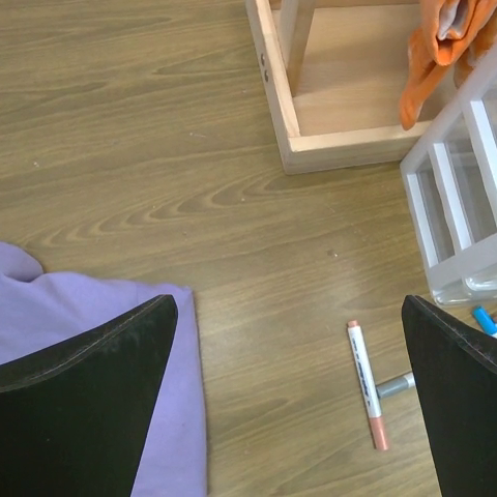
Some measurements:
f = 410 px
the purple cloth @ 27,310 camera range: 32.2 cm
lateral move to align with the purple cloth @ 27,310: left: 21.7 cm
